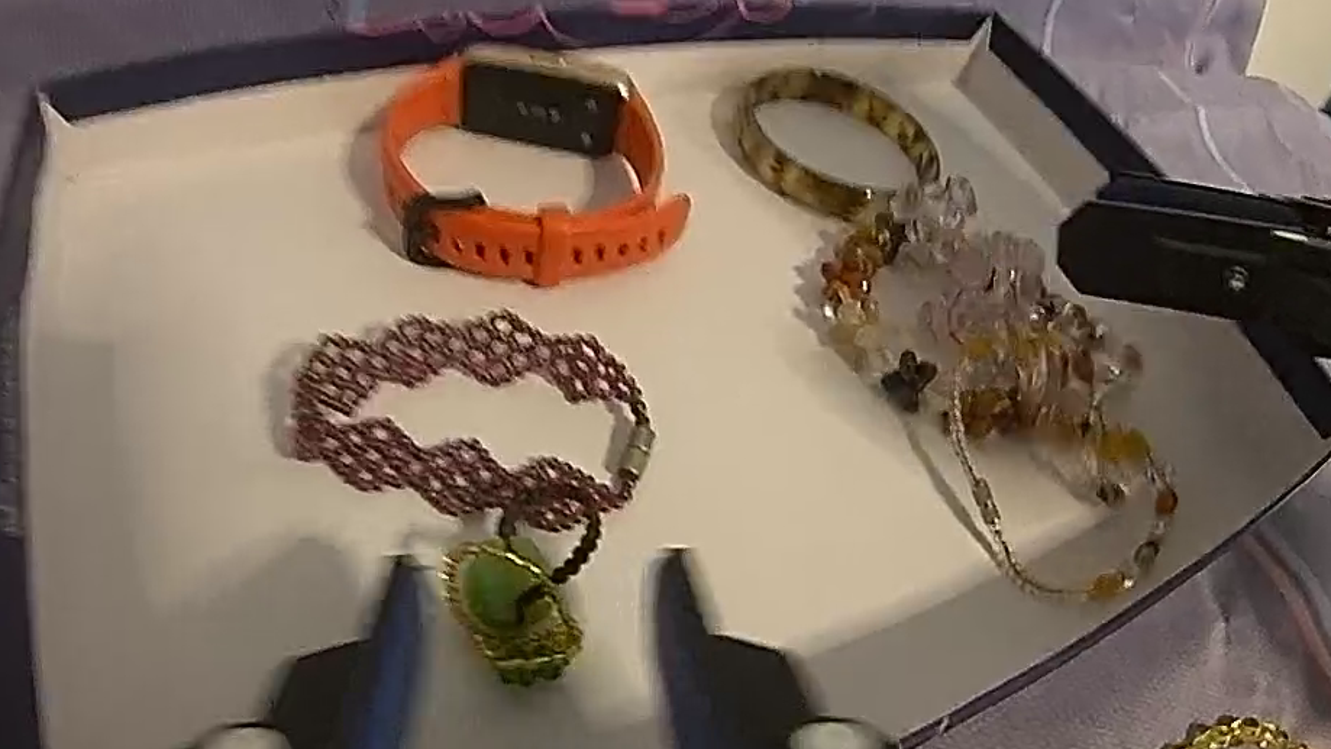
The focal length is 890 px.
The vertical direction in the picture that takes the orange watch at pixel (556, 100) to the shallow white-lined tray at pixel (203, 238) is down.
direction to move the shallow white-lined tray at pixel (203, 238) to reach the orange watch at pixel (556, 100), left or right: right
the location of the shallow white-lined tray at pixel (203, 238) relative to the green stone pendant at pixel (532, 636), in camera left/right, up/down, forward/back: 0.075 m to the left, 0.071 m up and 0.056 m forward
Pushing the orange watch at pixel (556, 100) to the green stone pendant at pixel (532, 636) moves it, in depth from the camera, closer
